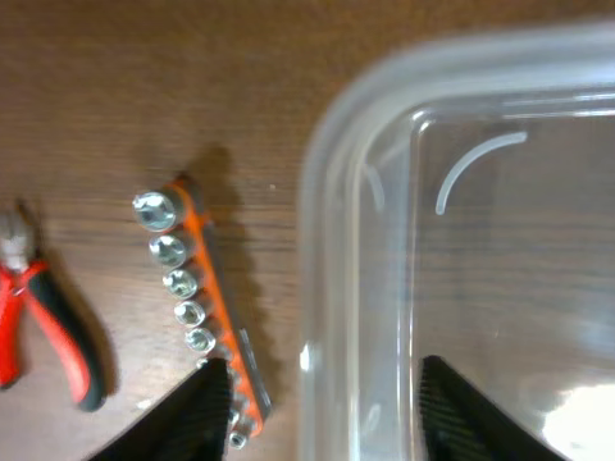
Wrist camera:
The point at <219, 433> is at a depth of 8.7 cm.
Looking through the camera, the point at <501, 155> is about 14.0 cm away.
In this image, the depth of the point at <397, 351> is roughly 17.3 cm.
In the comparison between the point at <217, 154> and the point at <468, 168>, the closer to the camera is the point at <468, 168>.
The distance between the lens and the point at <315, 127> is 15.6 cm.
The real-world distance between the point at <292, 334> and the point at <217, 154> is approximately 8.4 cm.
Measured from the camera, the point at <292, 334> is 18.5 cm away.
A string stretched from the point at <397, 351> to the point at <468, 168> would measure 8.0 cm.
